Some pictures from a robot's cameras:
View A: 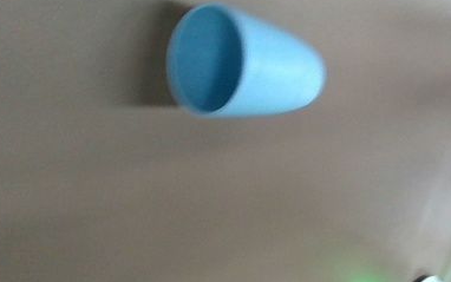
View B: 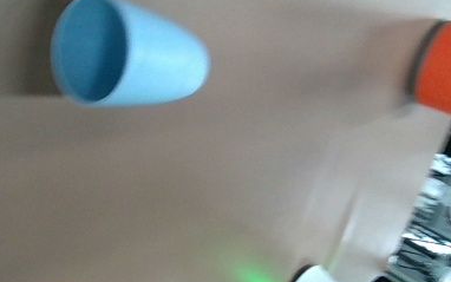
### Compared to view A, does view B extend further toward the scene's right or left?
Right.

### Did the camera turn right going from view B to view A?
No.

